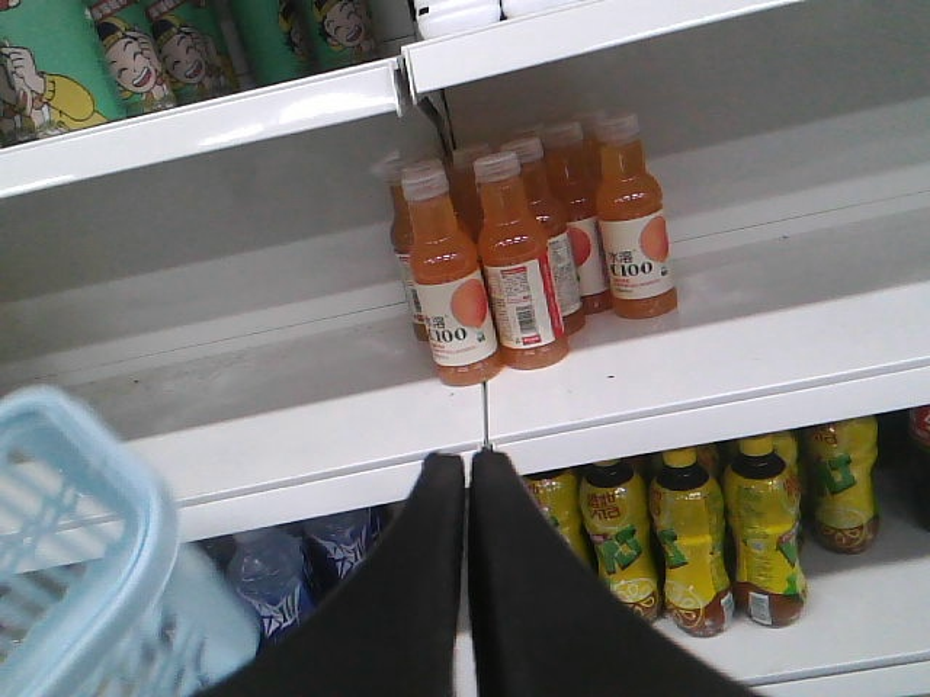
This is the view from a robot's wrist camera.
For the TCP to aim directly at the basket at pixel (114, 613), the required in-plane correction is 12 cm left and 11 cm down.
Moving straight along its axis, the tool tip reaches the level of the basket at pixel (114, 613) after 9 cm.
